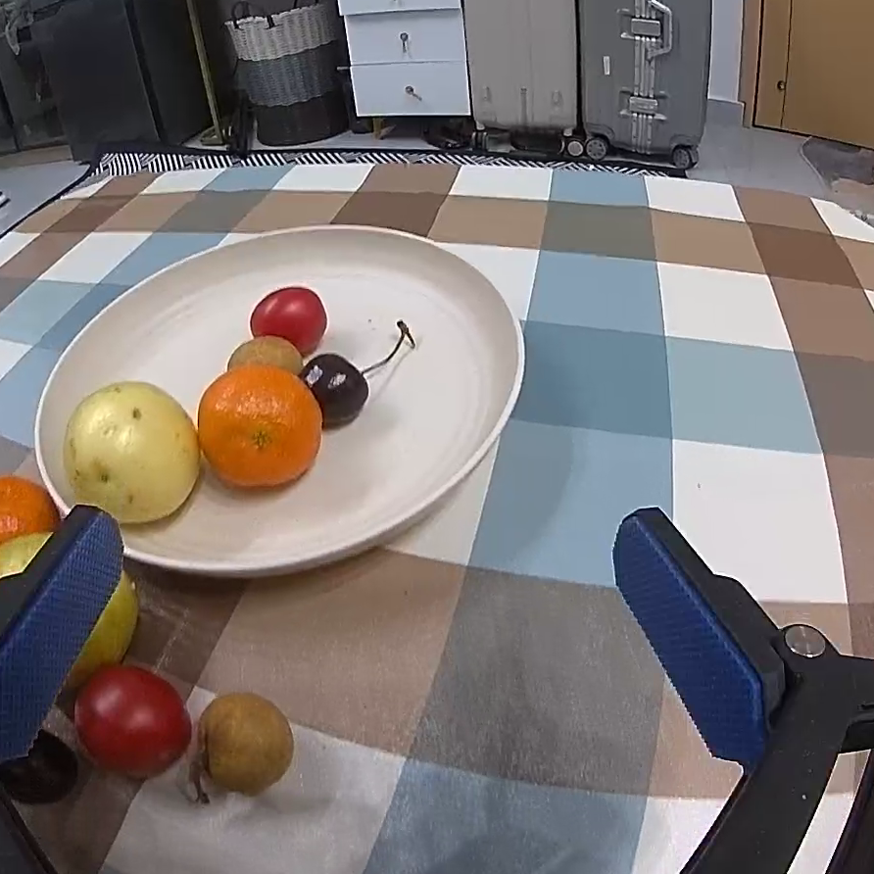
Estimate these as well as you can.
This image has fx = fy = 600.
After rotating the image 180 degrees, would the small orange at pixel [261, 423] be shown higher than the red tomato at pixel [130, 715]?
No
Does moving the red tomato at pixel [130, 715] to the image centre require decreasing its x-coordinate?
No
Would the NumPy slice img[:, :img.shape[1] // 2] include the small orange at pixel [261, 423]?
Yes
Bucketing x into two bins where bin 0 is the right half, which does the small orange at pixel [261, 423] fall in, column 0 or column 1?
Column 1
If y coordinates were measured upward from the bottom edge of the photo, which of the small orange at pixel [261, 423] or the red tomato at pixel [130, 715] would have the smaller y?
The red tomato
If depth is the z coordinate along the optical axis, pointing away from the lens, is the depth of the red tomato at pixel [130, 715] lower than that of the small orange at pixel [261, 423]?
Yes
